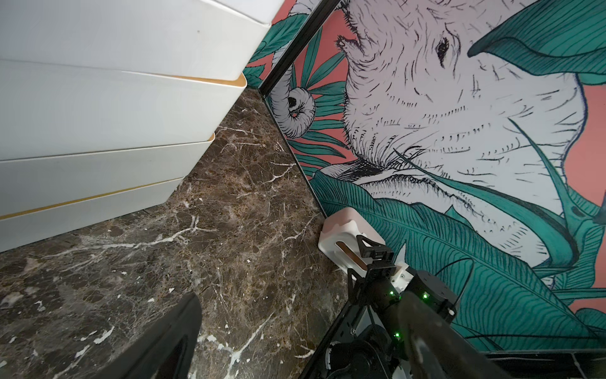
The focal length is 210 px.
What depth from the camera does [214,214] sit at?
0.446m

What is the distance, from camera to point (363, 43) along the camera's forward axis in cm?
60.3

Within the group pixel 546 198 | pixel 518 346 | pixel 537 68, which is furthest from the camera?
pixel 518 346

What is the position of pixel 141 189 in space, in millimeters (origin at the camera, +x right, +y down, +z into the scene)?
(-217, 7, 295)

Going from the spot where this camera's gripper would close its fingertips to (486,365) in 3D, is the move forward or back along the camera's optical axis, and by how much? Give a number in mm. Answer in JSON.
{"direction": "back", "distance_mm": 38}

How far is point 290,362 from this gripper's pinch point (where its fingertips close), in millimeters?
420

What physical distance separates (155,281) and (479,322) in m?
0.759

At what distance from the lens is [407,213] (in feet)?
2.003

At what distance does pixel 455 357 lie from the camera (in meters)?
0.062

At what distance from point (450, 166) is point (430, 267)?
0.271 metres

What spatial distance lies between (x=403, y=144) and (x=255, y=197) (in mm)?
421

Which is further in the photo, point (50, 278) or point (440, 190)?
point (440, 190)

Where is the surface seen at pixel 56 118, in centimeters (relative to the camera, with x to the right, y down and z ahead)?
(-16.5, -4.2, 14.5)

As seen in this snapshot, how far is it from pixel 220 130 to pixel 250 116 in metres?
0.147

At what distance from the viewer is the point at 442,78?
1.668ft

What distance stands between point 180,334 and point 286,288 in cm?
43.5

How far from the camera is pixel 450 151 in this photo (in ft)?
1.720

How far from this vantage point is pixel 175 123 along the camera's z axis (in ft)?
0.702

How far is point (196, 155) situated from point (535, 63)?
0.647 meters

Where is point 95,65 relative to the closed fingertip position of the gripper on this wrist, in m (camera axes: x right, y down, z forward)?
(-0.120, -0.117, 0.031)

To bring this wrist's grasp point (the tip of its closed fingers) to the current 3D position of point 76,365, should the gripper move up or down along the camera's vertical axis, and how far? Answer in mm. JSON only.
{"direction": "down", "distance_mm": 149}

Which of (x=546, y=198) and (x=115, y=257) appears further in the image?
(x=546, y=198)

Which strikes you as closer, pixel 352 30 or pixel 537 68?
pixel 537 68

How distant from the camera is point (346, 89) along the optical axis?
65.2cm

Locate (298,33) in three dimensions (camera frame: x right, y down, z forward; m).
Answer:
(0.003, -0.452, 0.684)

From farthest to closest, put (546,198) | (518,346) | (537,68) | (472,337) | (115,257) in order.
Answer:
(472,337) > (518,346) > (546,198) > (537,68) > (115,257)

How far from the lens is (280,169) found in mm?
655
